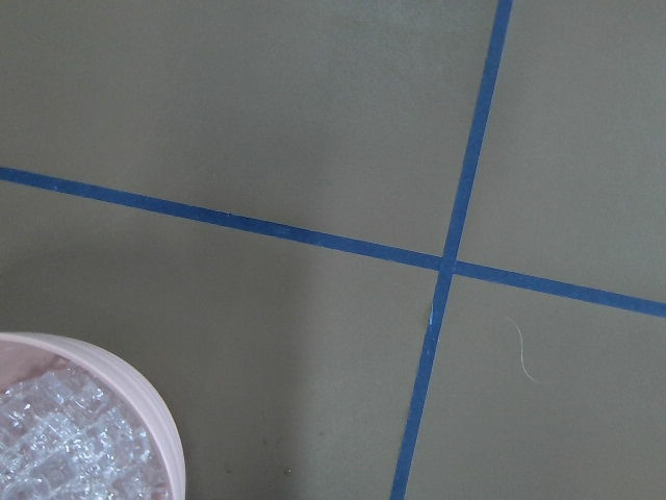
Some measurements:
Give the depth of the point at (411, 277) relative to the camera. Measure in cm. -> 34.6
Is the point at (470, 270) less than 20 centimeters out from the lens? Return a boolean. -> false
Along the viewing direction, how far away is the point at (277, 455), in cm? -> 35.1
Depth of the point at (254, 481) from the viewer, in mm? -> 352
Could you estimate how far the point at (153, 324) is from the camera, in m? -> 0.351
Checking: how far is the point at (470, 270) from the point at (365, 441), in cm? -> 14.5
